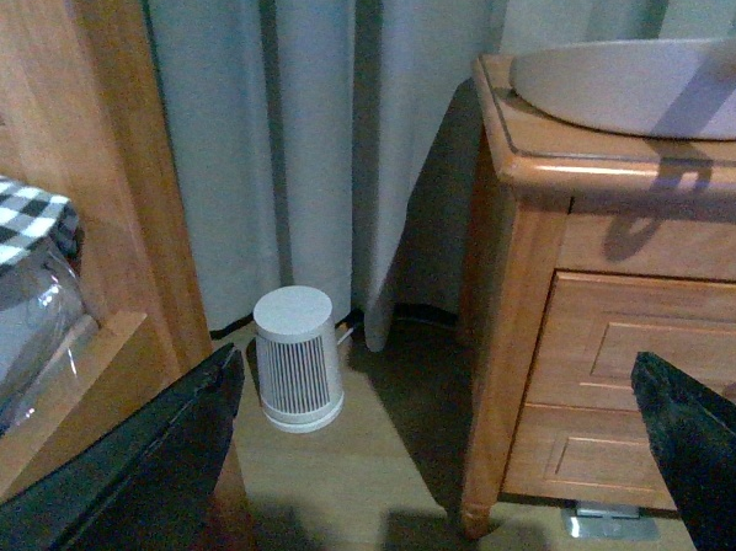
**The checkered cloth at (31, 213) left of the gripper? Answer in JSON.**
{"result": true}

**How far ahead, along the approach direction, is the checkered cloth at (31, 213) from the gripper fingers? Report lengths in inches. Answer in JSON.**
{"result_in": 6.8}

